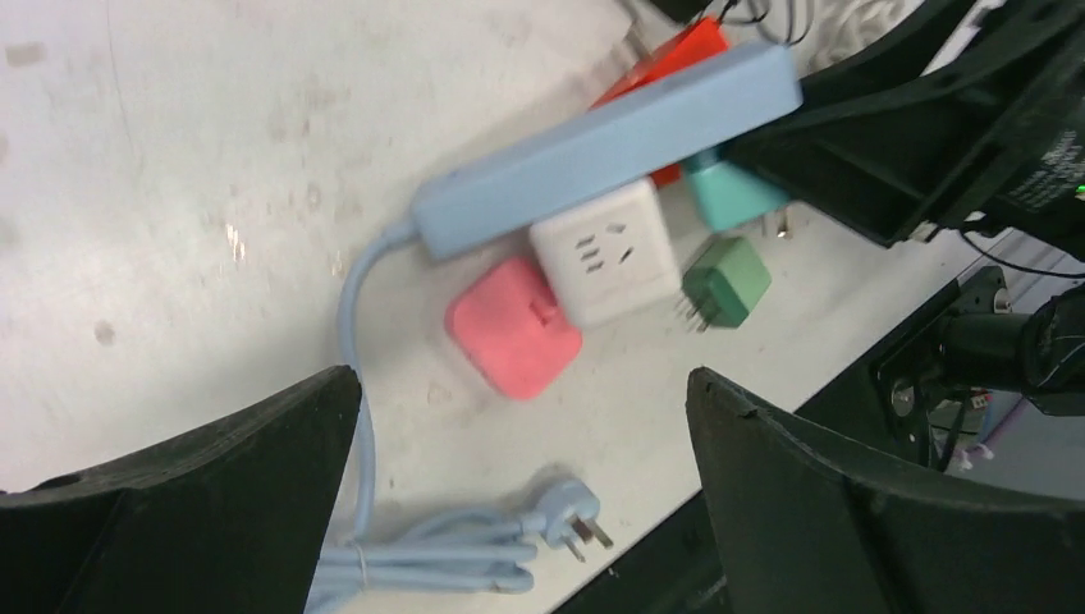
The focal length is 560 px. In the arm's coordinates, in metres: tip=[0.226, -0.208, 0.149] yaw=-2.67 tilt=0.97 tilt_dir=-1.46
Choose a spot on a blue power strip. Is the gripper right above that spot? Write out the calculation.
Blue power strip: pixel (728, 95)
Where the gripper would land: (403, 347)
Error right in the image ≈ 0.107 m
Error up in the image ≈ 0.107 m
Image right, in the arm's axes = (cos(yaw), sin(yaw)) = (cos(-2.67), sin(-2.67)) = (-0.891, -0.454)
Image up, in the arm's axes = (-sin(yaw), cos(yaw)) = (0.454, -0.891)
Move = error right * image right + error up * image up = 0.107 * (-0.891, -0.454) + 0.107 * (0.454, -0.891) = (-0.047, -0.144) m
Goal = tip + move = (0.226, -0.208) + (-0.047, -0.144) = (0.179, -0.352) m
Length of the move = sqrt((-0.047)^2 + (-0.144)^2) = 0.151 m
Lined up (within 0.02 m)? 0.151 >= 0.02, so no
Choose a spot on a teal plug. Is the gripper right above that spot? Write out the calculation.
Teal plug: pixel (736, 197)
Where the gripper would land: (403, 347)
Error right in the image ≈ 0.134 m
Error up in the image ≈ 0.071 m
Image right, in the arm's axes = (cos(yaw), sin(yaw)) = (cos(-2.67), sin(-2.67)) = (-0.891, -0.454)
Image up, in the arm's axes = (-sin(yaw), cos(yaw)) = (0.454, -0.891)
Move = error right * image right + error up * image up = 0.134 * (-0.891, -0.454) + 0.071 * (0.454, -0.891) = (-0.087, -0.124) m
Goal = tip + move = (0.226, -0.208) + (-0.087, -0.124) = (0.139, -0.332) m
Length of the move = sqrt((-0.087)^2 + (-0.124)^2) = 0.151 m
Lined up (within 0.02 m)? 0.151 >= 0.02, so no
